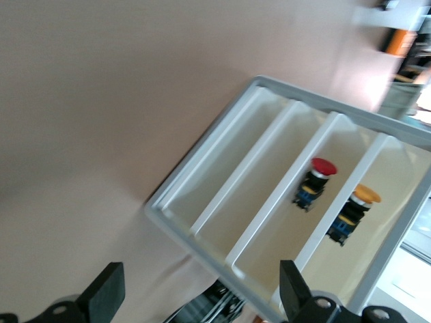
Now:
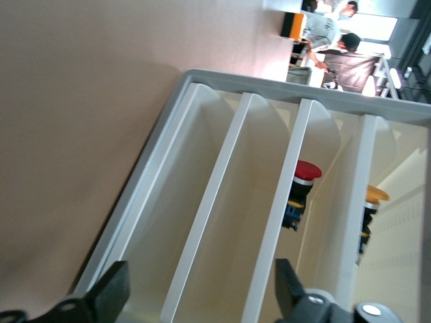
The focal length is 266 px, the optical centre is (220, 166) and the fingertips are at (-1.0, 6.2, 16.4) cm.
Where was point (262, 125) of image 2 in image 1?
[305, 127]
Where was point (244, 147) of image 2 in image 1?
[288, 141]
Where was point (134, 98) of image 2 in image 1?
[209, 91]
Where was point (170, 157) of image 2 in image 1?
[228, 136]
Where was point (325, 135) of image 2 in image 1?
[350, 143]
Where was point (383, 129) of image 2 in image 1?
[394, 147]
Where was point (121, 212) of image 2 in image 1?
[184, 164]
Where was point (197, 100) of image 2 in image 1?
[259, 99]
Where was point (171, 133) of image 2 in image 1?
[229, 120]
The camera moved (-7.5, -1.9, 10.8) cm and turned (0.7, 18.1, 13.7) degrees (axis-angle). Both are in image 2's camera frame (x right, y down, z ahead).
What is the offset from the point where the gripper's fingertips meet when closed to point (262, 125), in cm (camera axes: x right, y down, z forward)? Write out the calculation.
Match in image 1: (305, 127)
Lens distortion: small
Corrected for the turn = (305, 127) rotated by (-0.7, -18.1, -13.7) degrees = (208, 123)
Parallax in x = 208 - 262 = -54 px
Pixels from centre = 208 - 220 = -12 px
Depth = (focal length · move right - pixels from centre · move ahead) / parallax = (266 · (-7.5) - (-12) · 10.8) / (-54) = (-1995 - (-129.6)) / (-54) = -1865.4 / (-54) = 34.5 cm
Right of the camera = (x - centre x) · depth / focal length = (262 - 220) · 34.5 / 266 = 5.4 cm
Down from the camera = (y - centre y) · depth / focal length = (125 - 166) · 34.5 / 266 = -5.3 cm
From the fingertips = (right, down, depth) - fingertips = (5.4, -5.3, 34.5) - (-1.0, 6.2, 16.4) = (6.4, -11.5, 18.1) cm
Between the fingers? no
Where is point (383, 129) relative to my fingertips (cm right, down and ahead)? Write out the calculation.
Match in image 1: (394, 147)
Lens distortion: small
Corrected for the turn = (394, 147) rotated by (-0.7, -18.1, -13.7) degrees = (285, 126)
Parallax in x = 285 - 383 = -98 px
Pixels from centre = 285 - 220 = 65 px
Depth = (focal length · move right - pixels from centre · move ahead) / parallax = (266 · (-7.5) - 65 · 10.8) / (-98) = (-1995 - 702) / (-98) = -2697 / (-98) = 27.5 cm
Right of the camera ≈ 17.1 cm
Down from the camera ≈ -3.9 cm
From the fingertips = (right, down, depth) - fingertips = (17.1, -3.9, 27.5) - (-1.0, 6.2, 16.4) = (18.1, -10.1, 11.1) cm
Between the fingers? no
